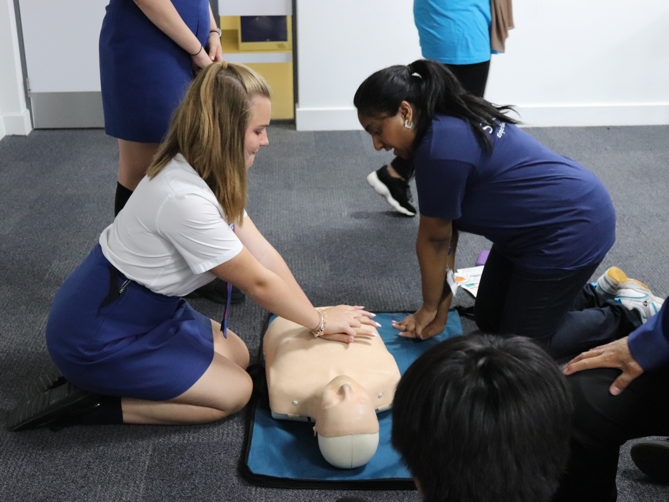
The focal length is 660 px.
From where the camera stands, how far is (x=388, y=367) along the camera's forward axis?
5.50ft

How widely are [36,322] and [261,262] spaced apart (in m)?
0.79

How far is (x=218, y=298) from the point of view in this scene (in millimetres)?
2222

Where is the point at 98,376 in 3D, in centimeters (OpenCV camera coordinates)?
(-55, 29, 155)

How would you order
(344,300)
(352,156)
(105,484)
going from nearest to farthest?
(105,484), (344,300), (352,156)

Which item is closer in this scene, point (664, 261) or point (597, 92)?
point (664, 261)

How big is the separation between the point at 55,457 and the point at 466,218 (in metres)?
1.16

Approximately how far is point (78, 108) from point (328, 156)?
1.51 m

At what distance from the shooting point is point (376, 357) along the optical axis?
1.69 meters

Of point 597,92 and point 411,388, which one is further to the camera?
point 597,92

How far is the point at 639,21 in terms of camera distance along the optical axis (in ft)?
12.4

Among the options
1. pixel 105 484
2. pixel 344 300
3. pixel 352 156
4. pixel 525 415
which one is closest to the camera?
pixel 525 415

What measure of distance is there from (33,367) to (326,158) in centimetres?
201

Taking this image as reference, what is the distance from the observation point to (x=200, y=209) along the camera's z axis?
55.2 inches

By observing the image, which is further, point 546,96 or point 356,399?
point 546,96

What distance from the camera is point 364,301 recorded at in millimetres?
2209

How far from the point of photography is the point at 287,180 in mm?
3231

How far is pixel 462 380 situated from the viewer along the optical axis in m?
0.78

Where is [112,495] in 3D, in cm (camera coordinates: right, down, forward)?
(-49, 54, 145)

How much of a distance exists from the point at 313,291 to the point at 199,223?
893 mm

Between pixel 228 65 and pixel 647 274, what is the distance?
1.69 m

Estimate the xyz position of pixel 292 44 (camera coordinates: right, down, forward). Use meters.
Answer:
(-0.24, -1.20, 3.84)

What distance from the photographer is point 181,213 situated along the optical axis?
1.40 m
